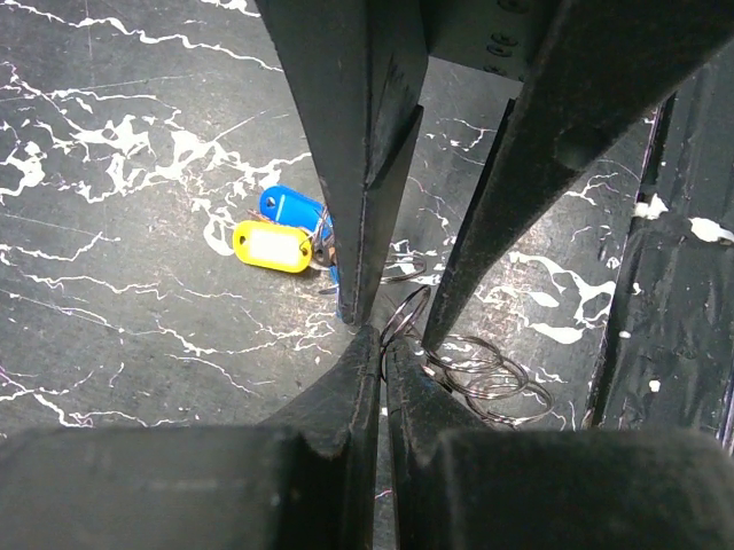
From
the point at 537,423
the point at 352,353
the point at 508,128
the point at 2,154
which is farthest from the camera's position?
the point at 2,154

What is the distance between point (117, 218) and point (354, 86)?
8.77 inches

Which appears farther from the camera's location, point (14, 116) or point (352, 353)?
point (14, 116)

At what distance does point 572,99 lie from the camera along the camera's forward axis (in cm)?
7.2

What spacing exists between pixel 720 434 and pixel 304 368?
216mm

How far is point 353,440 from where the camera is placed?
6.7 cm

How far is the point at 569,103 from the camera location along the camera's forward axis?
73 millimetres

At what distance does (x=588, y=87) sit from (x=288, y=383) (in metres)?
0.212

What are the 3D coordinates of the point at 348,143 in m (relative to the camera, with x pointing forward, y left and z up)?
(0.096, 0.004, 0.025)

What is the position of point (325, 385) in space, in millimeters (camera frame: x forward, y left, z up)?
(98, 8, -22)

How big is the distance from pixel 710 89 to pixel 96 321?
359mm

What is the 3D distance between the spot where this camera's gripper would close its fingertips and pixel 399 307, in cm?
10.5

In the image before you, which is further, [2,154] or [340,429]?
[2,154]

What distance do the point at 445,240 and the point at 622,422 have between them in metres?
0.131

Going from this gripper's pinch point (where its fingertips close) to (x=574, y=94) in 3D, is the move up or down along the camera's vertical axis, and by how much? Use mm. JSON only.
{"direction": "up", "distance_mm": 45}

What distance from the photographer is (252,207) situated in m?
0.265

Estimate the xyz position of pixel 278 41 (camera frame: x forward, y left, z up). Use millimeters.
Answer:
(81, 14, 38)

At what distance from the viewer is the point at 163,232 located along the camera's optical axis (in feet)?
0.867

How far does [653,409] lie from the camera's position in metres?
0.248

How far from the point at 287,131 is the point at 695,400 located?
0.848 feet

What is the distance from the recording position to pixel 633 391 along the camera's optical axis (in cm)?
24.9

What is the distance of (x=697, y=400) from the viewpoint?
0.247 meters

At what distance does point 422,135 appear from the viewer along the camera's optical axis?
269 mm

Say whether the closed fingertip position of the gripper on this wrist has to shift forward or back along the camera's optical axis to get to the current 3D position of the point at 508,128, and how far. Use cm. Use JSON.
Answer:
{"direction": "back", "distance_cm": 6.6}

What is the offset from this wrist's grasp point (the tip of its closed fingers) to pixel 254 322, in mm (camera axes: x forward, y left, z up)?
(107, 62, -5)

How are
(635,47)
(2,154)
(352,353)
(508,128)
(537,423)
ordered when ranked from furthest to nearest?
(2,154)
(537,423)
(352,353)
(508,128)
(635,47)

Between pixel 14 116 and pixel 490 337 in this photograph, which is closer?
pixel 490 337
